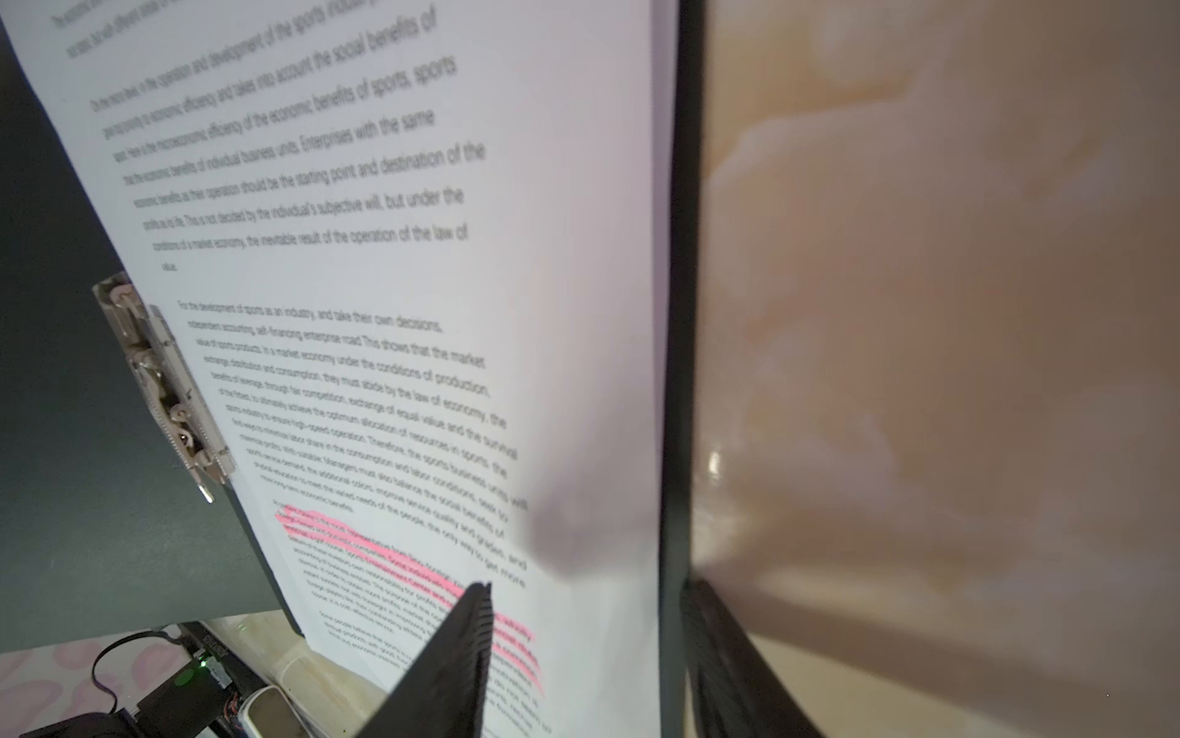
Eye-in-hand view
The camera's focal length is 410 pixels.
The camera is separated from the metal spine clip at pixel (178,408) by 167 millimetres.
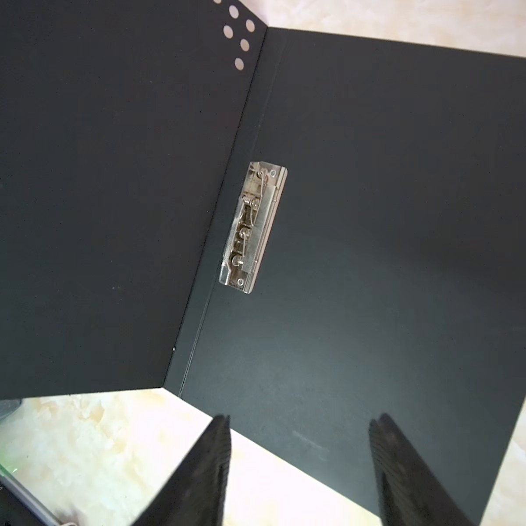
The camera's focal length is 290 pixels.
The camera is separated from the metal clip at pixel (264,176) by 236 millimetres.
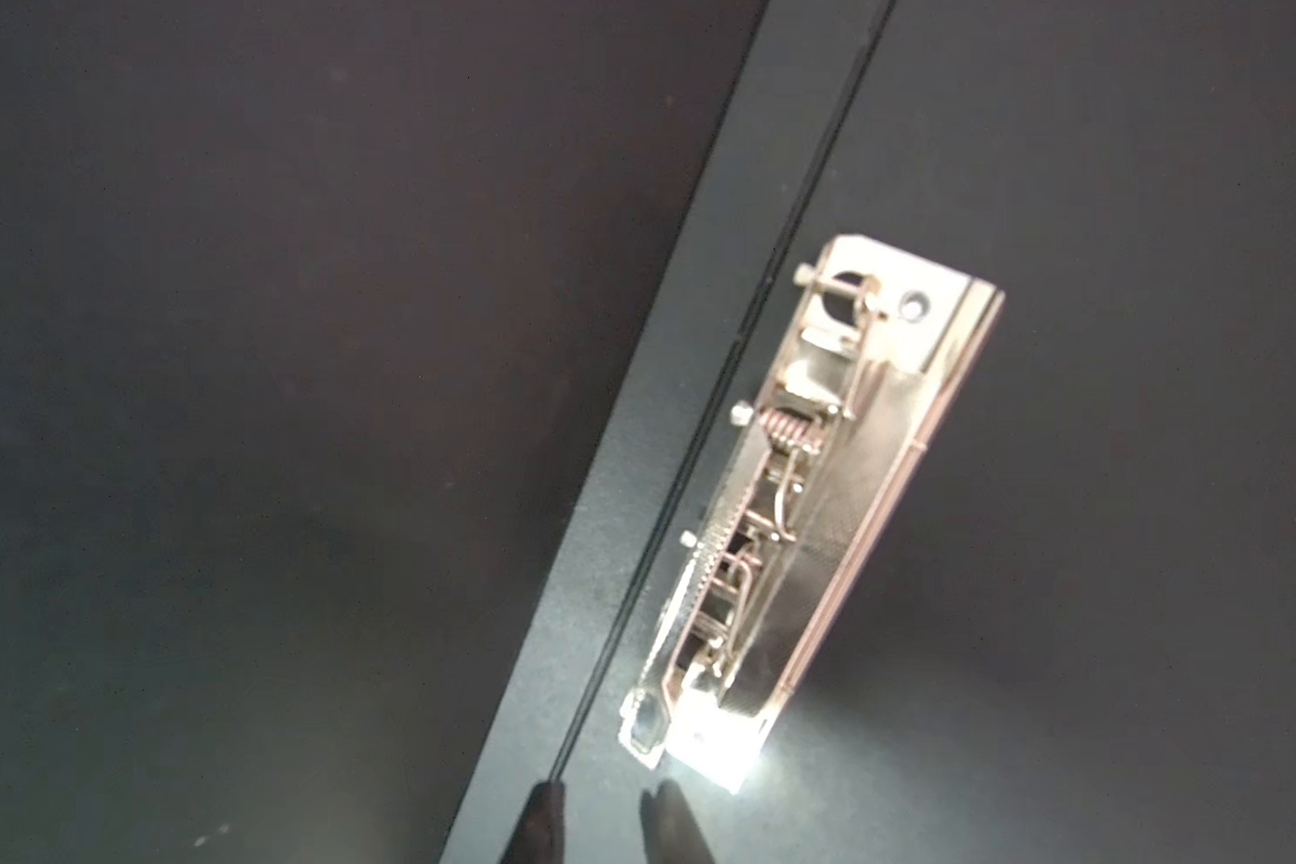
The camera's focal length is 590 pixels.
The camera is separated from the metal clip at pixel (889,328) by 101 millimetres.
